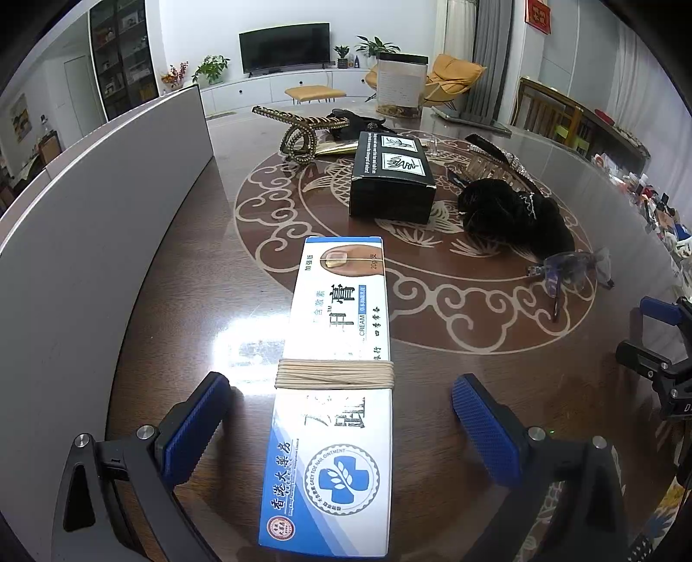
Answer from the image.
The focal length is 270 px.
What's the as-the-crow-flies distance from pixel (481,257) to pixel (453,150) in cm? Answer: 21.7 cm.
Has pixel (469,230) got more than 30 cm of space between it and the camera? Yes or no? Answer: No.
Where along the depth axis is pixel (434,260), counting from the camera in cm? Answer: 17.2 cm.
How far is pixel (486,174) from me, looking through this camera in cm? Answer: 18.3 cm.
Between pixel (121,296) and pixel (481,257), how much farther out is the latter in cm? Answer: 4.1 cm.
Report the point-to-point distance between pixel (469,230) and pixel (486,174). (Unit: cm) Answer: 5.8 cm.
